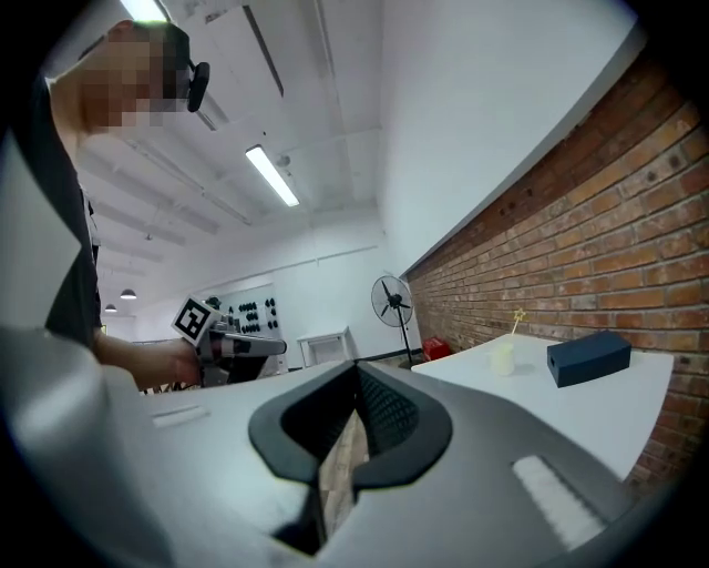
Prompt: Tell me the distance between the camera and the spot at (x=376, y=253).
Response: 3.2 meters

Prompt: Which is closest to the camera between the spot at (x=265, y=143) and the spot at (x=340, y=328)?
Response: the spot at (x=265, y=143)

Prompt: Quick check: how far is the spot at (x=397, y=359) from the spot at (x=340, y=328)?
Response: 1.1 meters

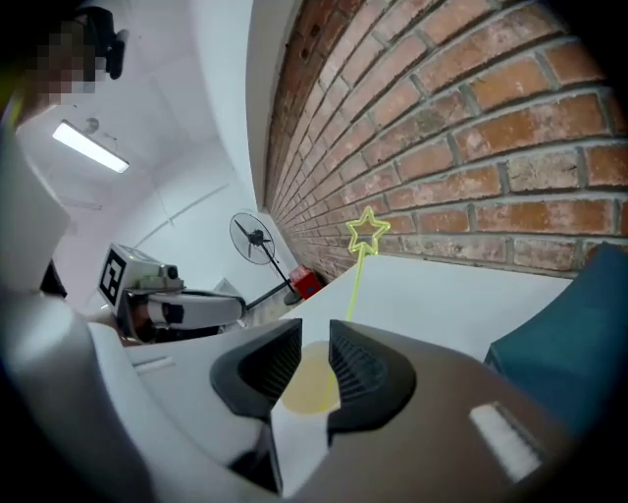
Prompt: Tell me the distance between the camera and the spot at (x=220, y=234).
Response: 2.3 meters

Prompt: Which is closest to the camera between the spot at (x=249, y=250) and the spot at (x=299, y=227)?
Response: the spot at (x=299, y=227)

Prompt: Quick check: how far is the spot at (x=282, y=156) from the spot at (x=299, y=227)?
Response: 0.6 meters

